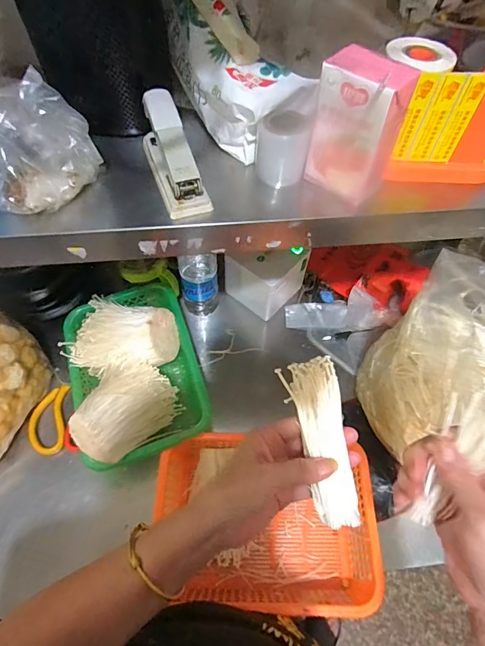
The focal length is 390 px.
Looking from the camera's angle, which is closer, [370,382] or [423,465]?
[423,465]

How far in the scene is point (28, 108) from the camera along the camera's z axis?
0.931 ft

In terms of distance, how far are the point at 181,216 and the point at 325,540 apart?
462 mm

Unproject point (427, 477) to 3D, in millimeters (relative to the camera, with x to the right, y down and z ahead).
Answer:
(140, 118, 295)

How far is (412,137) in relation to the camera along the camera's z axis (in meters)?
0.358

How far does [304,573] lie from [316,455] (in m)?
0.280

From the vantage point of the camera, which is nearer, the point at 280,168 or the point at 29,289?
the point at 280,168

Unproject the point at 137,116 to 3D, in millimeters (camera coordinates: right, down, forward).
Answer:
(-110, -216, 407)

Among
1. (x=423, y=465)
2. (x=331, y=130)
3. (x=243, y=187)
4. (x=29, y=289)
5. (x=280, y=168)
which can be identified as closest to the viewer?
(x=423, y=465)

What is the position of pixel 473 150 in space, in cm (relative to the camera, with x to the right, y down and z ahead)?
(21.6, -16.2, 36.4)

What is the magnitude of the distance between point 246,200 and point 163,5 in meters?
0.194

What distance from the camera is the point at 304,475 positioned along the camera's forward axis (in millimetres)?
320

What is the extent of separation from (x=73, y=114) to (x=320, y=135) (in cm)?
20.3

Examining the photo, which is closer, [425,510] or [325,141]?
[425,510]

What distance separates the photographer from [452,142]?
0.360 meters

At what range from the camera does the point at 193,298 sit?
0.649 meters

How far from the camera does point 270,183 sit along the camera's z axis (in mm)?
399

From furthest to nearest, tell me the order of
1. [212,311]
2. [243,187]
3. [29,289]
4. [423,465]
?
[212,311] > [29,289] > [243,187] > [423,465]

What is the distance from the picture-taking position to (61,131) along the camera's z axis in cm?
30.7

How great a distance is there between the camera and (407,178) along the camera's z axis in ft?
1.265

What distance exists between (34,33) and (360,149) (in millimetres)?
300

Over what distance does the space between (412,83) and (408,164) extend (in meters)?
0.100

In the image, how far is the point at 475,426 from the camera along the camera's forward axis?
28.7cm
